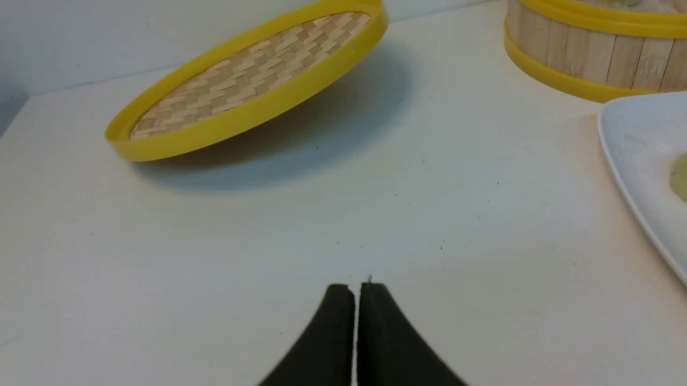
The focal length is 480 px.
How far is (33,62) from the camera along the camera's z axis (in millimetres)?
523

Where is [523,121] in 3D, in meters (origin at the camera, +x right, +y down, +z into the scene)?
(0.141, -0.060, 0.381)

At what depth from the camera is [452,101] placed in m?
0.41

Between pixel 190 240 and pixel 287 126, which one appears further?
pixel 287 126

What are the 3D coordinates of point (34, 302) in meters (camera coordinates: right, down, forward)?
(-0.197, 0.066, 0.309)

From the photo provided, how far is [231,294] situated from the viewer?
0.954ft

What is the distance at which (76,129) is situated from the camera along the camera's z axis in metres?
0.47

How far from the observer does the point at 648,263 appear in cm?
26.8

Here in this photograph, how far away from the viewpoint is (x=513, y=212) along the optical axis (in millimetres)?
310

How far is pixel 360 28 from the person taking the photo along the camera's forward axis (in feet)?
1.31

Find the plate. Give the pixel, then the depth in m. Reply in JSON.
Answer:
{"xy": [638, 160], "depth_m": 0.316}

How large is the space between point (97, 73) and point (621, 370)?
55.5cm

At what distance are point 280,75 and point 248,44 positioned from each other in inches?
4.28

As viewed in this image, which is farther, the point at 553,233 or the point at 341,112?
the point at 341,112

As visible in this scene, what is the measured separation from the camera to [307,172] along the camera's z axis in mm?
369

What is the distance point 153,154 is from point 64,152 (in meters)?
0.17

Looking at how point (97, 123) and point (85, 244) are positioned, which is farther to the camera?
point (97, 123)

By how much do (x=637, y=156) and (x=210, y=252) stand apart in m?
0.29
